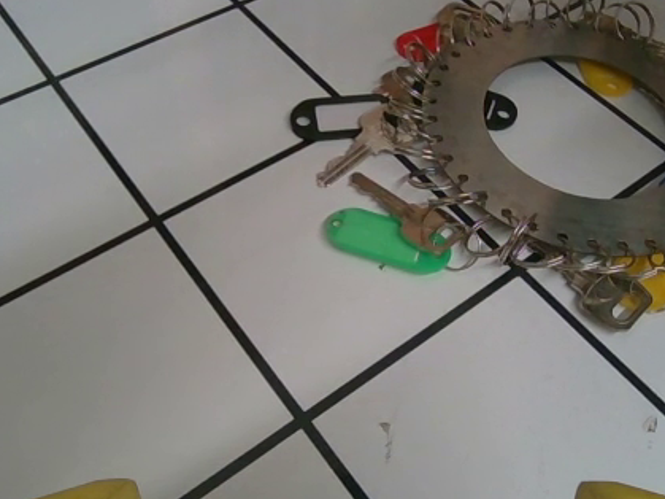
(1) By how much does the camera's distance to the spot at pixel 203,35 exceed its distance to the spot at pixel 399,245? Give it in metres. Reply in plain English.
Solution: Approximately 0.075 m.
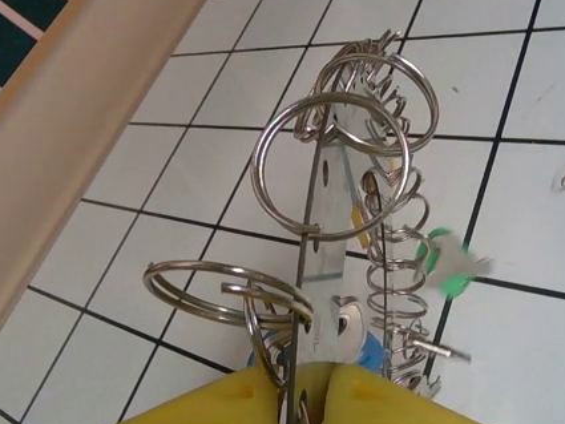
(2) By how much does the camera's distance to the spot at pixel 19,271 exceed its distance to the spot at pixel 415,97? Give it in metres. Reply in plain English.
Solution: Approximately 0.144 m.
